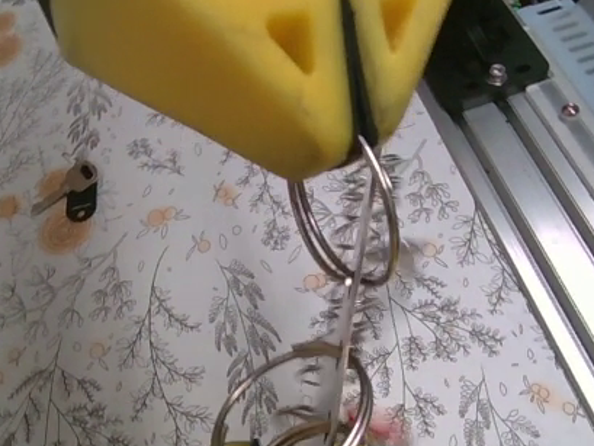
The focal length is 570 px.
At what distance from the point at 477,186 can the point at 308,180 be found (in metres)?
0.103

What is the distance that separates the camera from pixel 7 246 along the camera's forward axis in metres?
0.379

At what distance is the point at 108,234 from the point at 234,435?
161 mm

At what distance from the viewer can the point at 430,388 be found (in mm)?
285

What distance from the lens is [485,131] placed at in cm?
36.6

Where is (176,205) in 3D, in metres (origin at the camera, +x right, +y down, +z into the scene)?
(-0.080, -0.011, 0.373)

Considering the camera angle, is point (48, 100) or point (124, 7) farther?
point (48, 100)

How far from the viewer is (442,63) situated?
0.390m

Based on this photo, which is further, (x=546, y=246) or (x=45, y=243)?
(x=45, y=243)

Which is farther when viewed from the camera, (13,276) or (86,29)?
(13,276)

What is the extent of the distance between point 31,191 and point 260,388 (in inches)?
9.03

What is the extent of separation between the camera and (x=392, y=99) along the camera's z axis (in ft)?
0.209

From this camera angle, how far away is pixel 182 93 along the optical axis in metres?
0.066

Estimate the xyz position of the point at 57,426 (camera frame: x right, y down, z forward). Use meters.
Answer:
(-0.135, 0.114, 0.304)

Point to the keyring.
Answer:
(350,286)

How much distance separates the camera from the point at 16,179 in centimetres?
41.0

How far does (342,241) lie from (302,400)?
0.317ft

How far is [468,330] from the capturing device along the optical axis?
29.8cm
